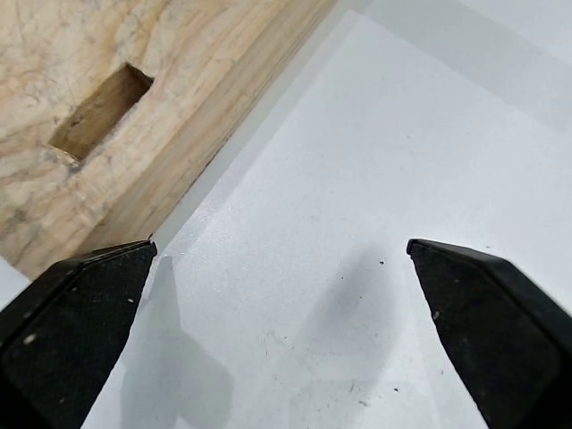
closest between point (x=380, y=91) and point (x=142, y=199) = Point (x=142, y=199)
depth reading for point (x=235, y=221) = 118 mm
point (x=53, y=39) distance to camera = 90 mm
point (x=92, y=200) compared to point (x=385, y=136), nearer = Point (x=92, y=200)
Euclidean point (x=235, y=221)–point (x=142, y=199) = 41 mm
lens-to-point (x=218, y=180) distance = 122 mm
